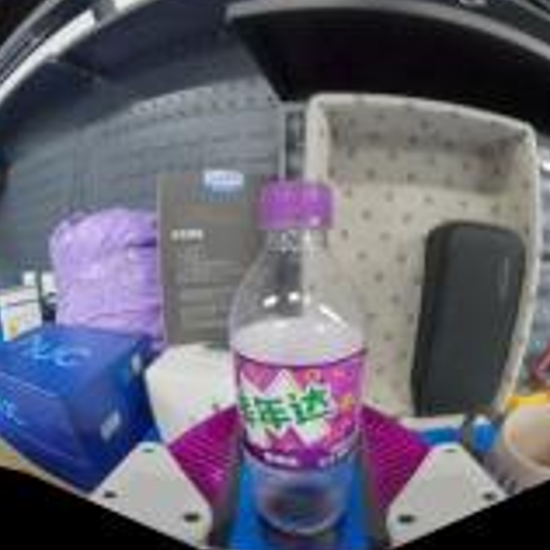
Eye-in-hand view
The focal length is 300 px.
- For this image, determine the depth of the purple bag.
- 0.351 meters.
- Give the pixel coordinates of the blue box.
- (60, 395)
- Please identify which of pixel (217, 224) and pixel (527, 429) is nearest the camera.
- Pixel (527, 429).
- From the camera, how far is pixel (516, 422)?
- 0.160 meters.
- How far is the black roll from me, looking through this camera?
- No black roll in view.
